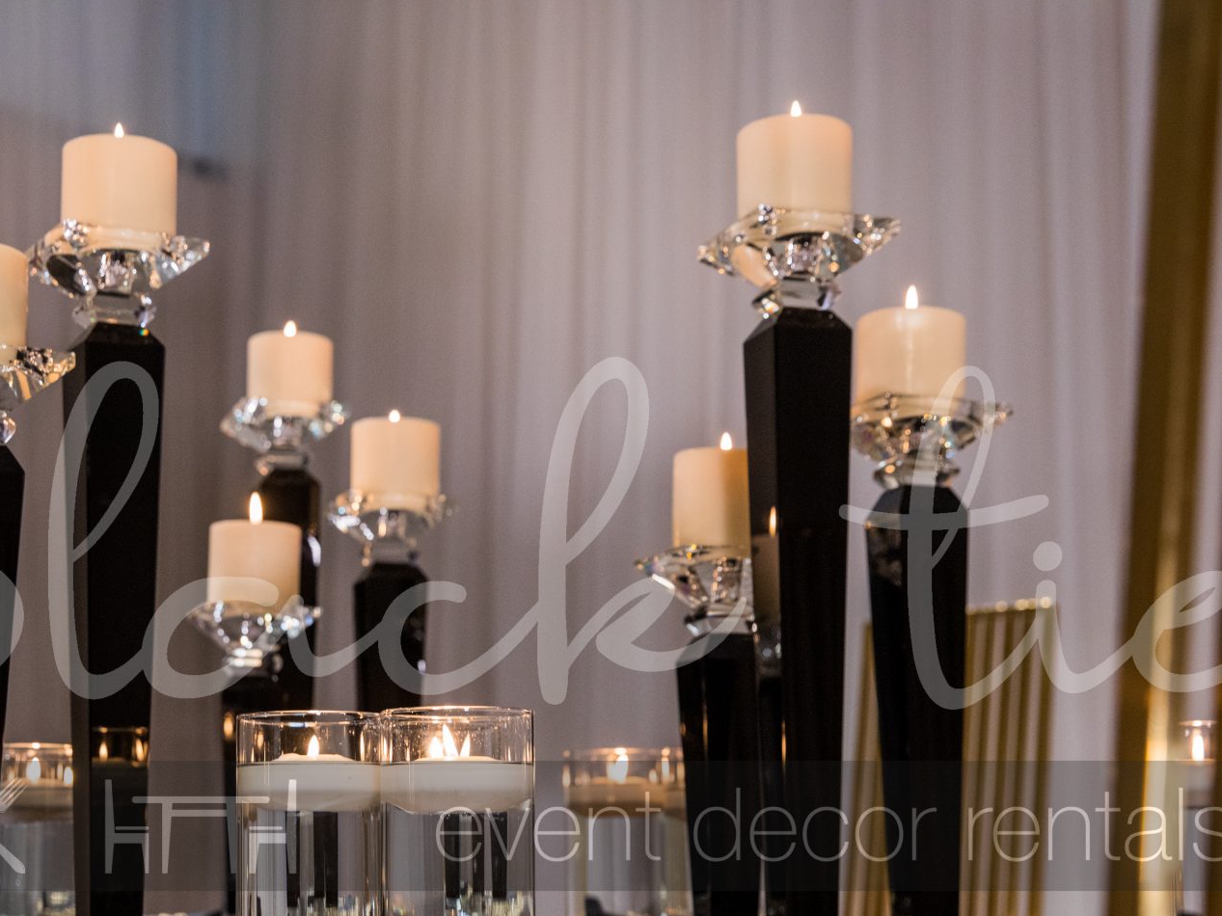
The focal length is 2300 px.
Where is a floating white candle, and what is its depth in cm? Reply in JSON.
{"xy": [312, 782], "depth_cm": 141.9}
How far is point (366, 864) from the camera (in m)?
1.42
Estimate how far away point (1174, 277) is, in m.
1.05
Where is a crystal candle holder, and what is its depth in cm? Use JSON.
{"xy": [458, 880], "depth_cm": 138.7}
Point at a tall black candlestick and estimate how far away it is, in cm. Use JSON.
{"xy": [806, 579], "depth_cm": 169.0}
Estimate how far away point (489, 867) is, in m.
1.39
